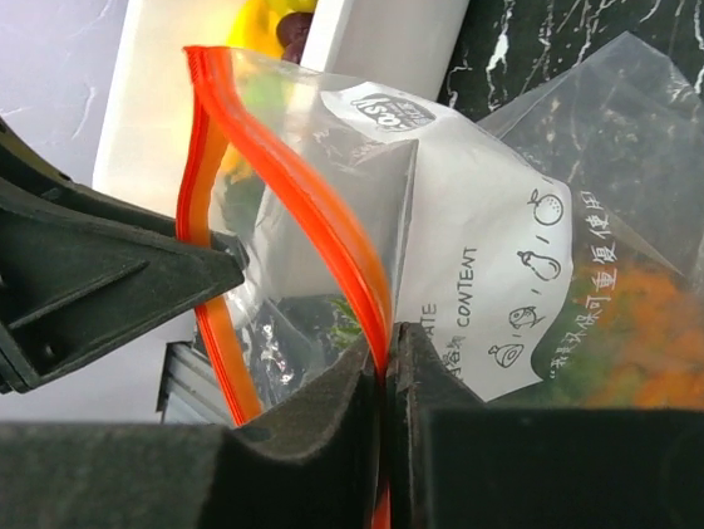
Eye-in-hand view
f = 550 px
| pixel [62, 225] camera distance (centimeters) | 20.5 |
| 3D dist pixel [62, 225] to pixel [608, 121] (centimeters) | 30.8 |
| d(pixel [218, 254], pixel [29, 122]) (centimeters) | 48.8 |
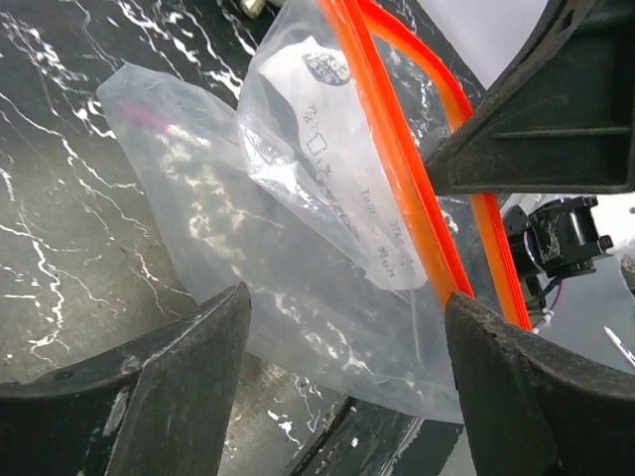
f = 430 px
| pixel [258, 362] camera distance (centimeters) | 37.9 |
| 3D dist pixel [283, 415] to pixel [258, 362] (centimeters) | 5.0 |
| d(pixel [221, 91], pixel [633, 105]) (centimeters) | 38.9 |
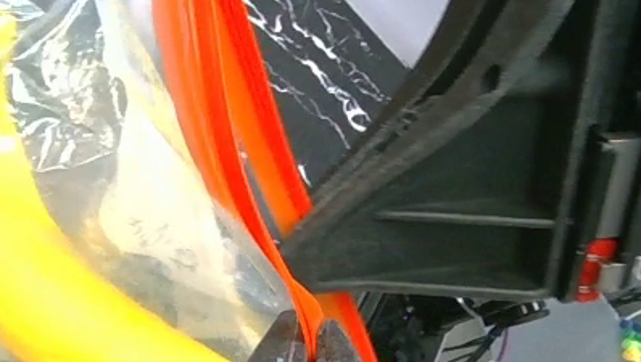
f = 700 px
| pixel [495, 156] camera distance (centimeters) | 18.7 |
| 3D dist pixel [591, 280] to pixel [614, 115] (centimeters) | 4.6 |
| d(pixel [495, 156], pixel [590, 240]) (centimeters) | 3.4 |
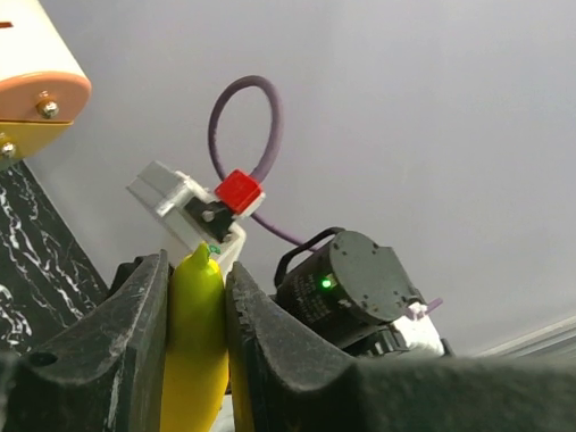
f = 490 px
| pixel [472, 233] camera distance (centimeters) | 80.6 |
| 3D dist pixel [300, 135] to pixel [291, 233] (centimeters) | 15.9 |
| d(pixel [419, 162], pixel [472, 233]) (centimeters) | 13.7 |
